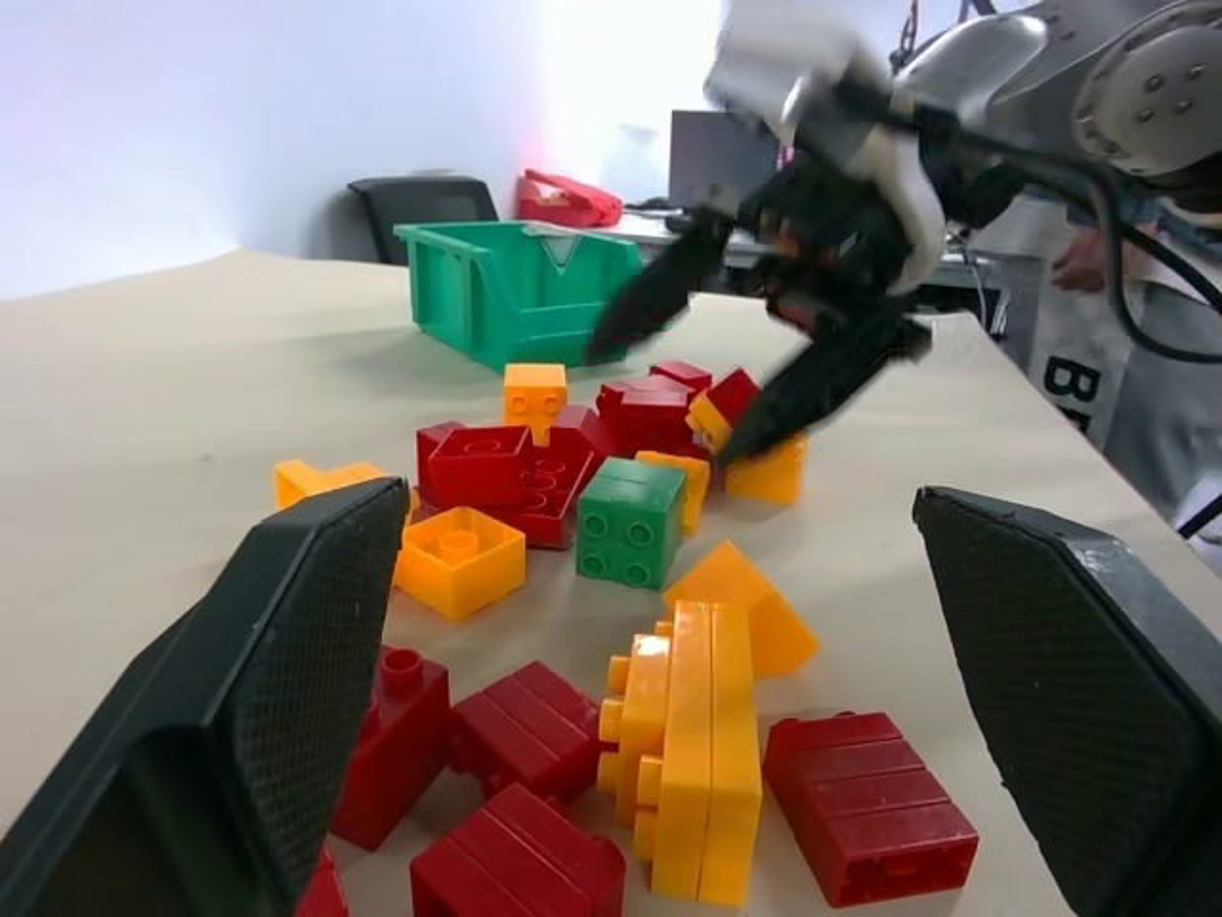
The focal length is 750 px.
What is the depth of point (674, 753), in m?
0.151
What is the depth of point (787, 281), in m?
0.274
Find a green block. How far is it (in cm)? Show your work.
Position in the image: (631, 514)
Opposite edges: (621, 581), (638, 464)
Span in the image = √((638 - 621)² + (581 - 464)²) = 118 px
True span ≈ 4.4 cm
Distance = focal length × true span / span in the image = 750 × 4.4 / 118 = 28.0 cm
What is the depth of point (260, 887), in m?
0.065
